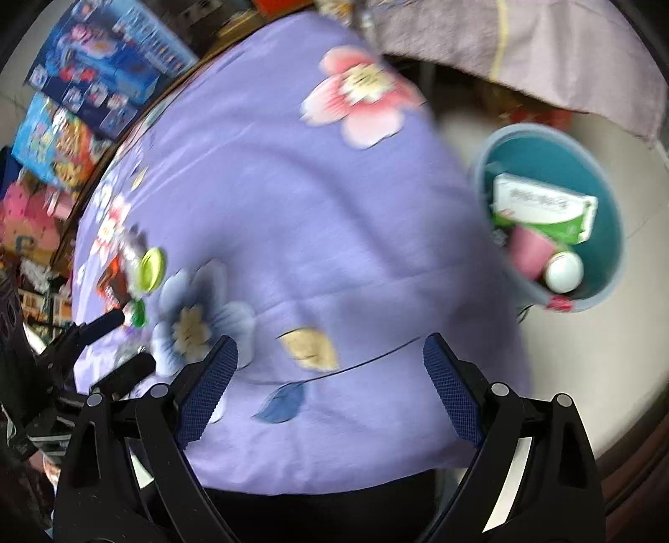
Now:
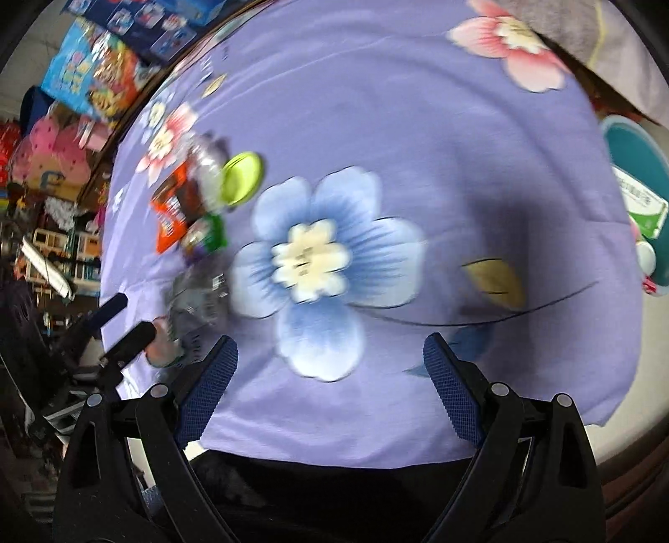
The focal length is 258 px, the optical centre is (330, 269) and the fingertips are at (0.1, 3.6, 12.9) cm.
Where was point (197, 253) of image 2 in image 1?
[129, 328]
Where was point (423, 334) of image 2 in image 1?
[259, 390]
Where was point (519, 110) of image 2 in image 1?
[345, 175]
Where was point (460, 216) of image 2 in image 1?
[278, 294]
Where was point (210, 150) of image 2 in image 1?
[132, 246]
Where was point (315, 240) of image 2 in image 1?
[194, 319]
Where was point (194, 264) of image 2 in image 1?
[128, 336]
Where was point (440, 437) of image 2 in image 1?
[289, 469]
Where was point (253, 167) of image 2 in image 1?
[157, 261]
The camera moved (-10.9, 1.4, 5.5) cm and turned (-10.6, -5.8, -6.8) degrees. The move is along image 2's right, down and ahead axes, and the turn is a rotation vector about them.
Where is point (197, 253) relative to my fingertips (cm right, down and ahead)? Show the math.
Same point in image 1: (129, 328)
Lens distortion: too large to triangulate
Depth by eye ≈ 23.0 cm
Right of the camera ≈ -13.2 cm
Down from the camera ≈ -1.6 cm
From the fingertips = (right, down, depth) - fingertips = (-13.2, -1.6, 23.0) - (0.1, 3.6, 12.9) = (-13.3, -5.2, 10.1) cm
Between the fingers? no
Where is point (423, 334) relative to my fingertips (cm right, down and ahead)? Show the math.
Same point in image 1: (259, 390)
Lens distortion: too large to triangulate
Depth by eye ≈ 15.6 cm
Right of the camera ≈ 6.0 cm
Down from the camera ≈ 4.3 cm
From the fingertips = (right, down, depth) - fingertips = (6.0, 4.3, 15.6) - (0.1, 3.6, 12.9) = (5.9, 0.7, 2.7) cm
Between the fingers? no
